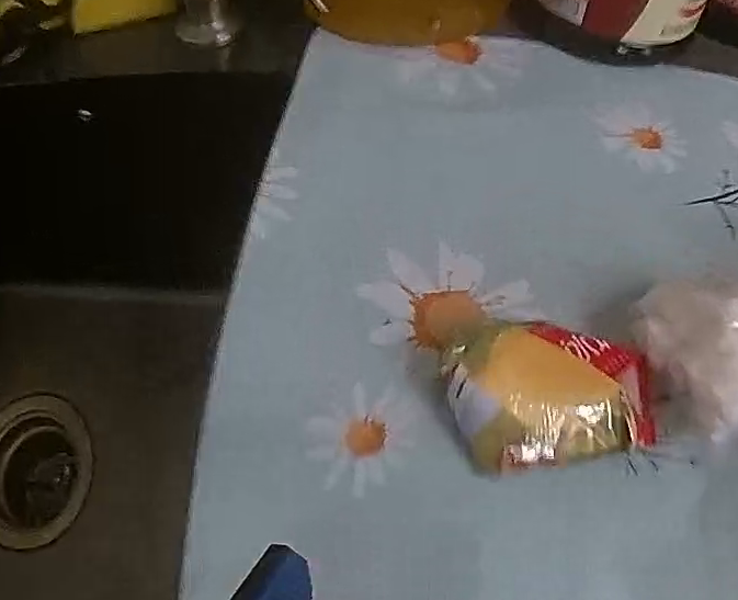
**Question:** between the point at x=525, y=305 and the point at x=445, y=555 which is further from camera
**Answer:** the point at x=525, y=305

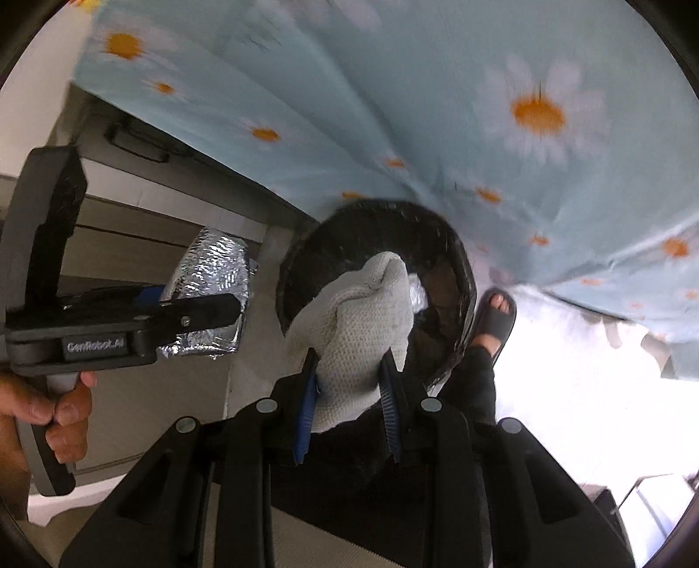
**Question:** between the point at x=530, y=215 and the point at x=338, y=368 which is further from camera
**Answer:** the point at x=530, y=215

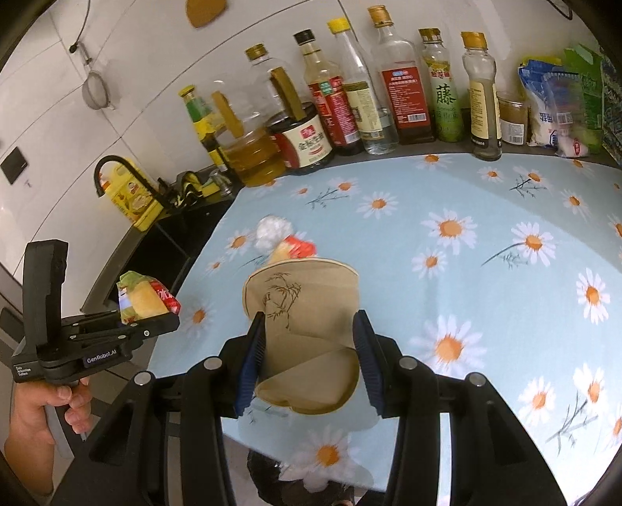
**Question:** between the point at x=293, y=188 and the point at x=136, y=262 which is further from camera
**Answer:** the point at x=136, y=262

